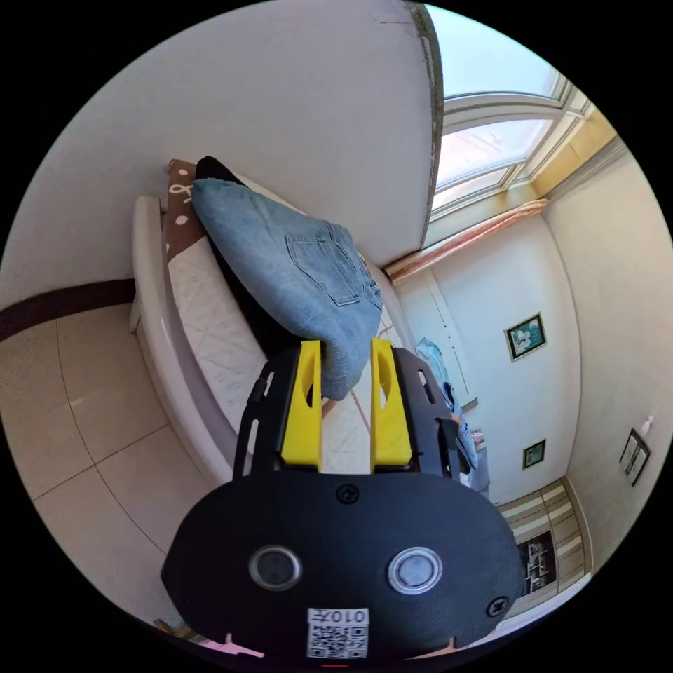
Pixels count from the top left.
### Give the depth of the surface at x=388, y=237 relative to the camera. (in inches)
50.3

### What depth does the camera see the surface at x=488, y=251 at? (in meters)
1.994

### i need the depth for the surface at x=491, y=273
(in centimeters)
205.7

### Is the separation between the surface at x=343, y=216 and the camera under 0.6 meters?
No

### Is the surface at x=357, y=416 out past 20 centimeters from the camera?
Yes

